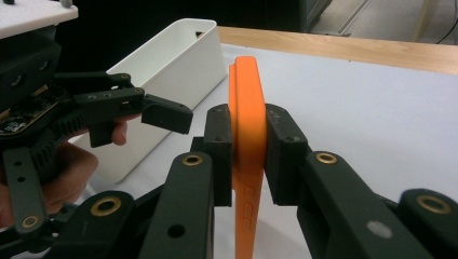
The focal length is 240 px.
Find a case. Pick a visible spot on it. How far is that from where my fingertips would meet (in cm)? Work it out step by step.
Where the fingertips would meet: pixel (247, 147), depth ≈ 11.2 cm
Case: pixel (247, 108), depth ≈ 9.2 cm
Forward = object depth - fingertip depth = 9.2 - 11.2 = -2.0 cm
Right of the fingertips ≈ -0.1 cm
Down from the fingertips ≈ -1.7 cm
Total distance = sqrt(forward^2 + right^2 + down^2) = sqrt((-2.0)^2 + (-0.1)^2 + (-1.7)^2) = 2.6 cm
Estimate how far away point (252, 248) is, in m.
0.146
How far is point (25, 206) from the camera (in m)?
0.103
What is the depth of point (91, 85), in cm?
17.5
